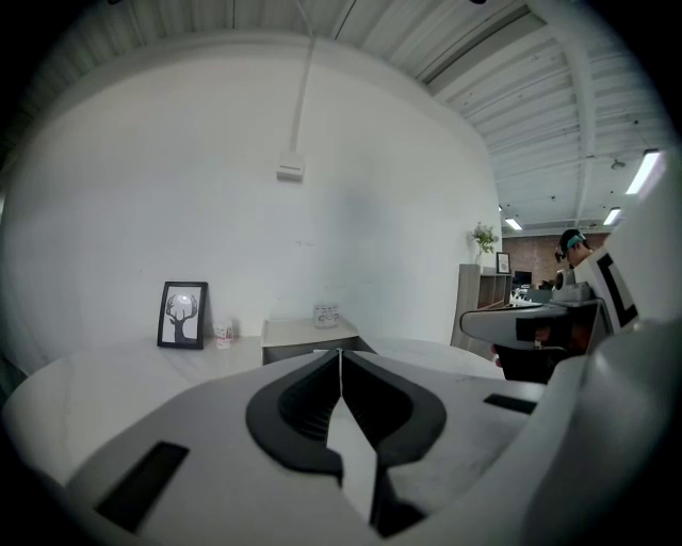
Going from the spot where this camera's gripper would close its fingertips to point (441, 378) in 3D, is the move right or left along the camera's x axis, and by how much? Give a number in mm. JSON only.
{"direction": "right", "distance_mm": 37}

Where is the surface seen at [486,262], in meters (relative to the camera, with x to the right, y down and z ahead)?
(1.172, -0.082, 1.041)

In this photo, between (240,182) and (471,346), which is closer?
(240,182)

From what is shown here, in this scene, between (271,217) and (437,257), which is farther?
(437,257)

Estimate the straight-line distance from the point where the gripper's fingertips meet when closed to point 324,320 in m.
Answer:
0.324

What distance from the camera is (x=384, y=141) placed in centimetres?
62.0

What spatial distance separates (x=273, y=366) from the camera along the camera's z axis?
3.08 inches

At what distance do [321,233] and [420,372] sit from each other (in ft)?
1.705

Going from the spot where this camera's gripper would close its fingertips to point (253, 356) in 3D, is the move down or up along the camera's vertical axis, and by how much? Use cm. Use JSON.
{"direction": "down", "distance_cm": 17.0}

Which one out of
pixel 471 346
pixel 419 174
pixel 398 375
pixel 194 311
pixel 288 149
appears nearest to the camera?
pixel 398 375

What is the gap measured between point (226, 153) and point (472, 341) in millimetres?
1485

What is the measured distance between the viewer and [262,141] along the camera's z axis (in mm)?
436

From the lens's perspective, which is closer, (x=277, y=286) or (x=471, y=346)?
(x=277, y=286)

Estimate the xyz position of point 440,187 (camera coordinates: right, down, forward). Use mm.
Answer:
(570, -495, 776)

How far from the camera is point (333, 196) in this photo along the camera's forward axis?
0.546 m

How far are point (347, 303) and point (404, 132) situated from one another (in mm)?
924

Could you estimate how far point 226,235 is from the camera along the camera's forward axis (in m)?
0.427

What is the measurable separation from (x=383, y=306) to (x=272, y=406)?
0.651 m

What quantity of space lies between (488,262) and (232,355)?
1698 millimetres

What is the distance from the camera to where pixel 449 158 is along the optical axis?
82.1cm

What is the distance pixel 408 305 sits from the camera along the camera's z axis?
0.713 m

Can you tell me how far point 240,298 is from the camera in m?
0.455

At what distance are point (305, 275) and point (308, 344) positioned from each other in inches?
9.61

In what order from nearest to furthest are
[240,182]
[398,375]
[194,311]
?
[398,375], [194,311], [240,182]

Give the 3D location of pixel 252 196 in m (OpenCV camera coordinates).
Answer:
(-0.285, -0.243, 0.446)

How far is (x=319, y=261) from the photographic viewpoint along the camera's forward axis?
21.42 inches

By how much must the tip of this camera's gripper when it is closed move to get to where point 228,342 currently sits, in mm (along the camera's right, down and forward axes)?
(-327, 145, 270)
